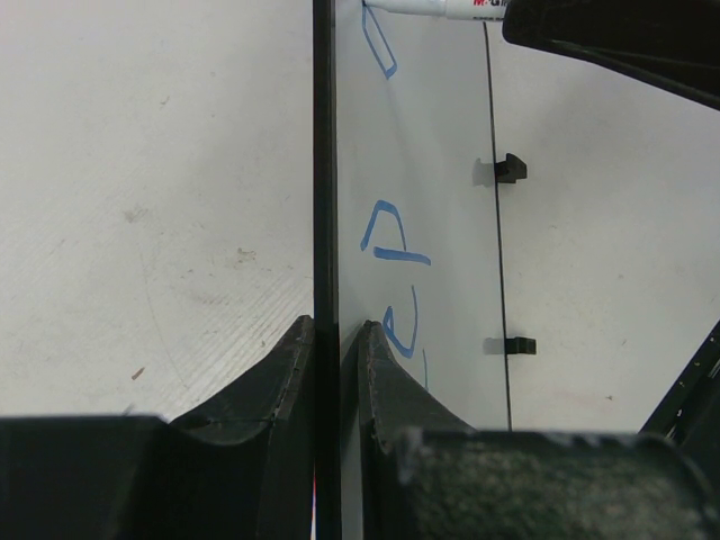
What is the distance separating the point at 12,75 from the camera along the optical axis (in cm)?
40.6

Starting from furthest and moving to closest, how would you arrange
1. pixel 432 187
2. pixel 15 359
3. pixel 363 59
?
1. pixel 15 359
2. pixel 432 187
3. pixel 363 59

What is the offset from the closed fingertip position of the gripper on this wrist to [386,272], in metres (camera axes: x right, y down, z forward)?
(0.015, -0.018, 0.023)

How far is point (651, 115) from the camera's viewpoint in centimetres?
46.1

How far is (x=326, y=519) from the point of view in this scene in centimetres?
11.7

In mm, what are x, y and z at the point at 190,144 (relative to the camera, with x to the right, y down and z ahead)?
(-144, -107, 413)

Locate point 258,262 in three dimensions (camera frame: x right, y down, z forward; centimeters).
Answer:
(-8.4, -0.6, 40.4)

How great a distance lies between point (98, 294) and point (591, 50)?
14.95 inches

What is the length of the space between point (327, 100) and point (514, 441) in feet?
0.415

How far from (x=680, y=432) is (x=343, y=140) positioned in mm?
431

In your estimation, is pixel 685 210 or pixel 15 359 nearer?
pixel 15 359

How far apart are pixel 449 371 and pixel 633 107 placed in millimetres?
372

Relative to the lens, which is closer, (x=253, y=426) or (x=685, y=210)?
(x=253, y=426)

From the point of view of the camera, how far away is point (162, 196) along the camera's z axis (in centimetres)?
40.4

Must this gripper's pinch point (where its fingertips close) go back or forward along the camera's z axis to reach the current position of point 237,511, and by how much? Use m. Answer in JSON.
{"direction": "back", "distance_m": 0.092}

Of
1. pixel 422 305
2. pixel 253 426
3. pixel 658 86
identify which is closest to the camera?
pixel 253 426

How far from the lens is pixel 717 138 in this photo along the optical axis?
0.464 metres

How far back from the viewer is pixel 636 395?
1.373 ft

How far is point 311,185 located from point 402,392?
34.5cm

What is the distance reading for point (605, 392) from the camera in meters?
0.416

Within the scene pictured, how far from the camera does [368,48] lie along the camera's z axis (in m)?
0.172

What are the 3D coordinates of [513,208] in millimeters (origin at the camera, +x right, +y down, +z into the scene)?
(136, -54, 433)

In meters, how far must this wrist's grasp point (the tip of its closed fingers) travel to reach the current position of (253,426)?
0.082

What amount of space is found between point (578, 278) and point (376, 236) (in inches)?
12.75

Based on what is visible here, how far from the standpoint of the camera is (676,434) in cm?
41.8

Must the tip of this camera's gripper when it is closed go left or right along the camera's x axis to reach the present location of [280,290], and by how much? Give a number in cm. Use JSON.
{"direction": "left", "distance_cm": 5.9}

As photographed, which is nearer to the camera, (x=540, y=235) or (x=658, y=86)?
(x=658, y=86)
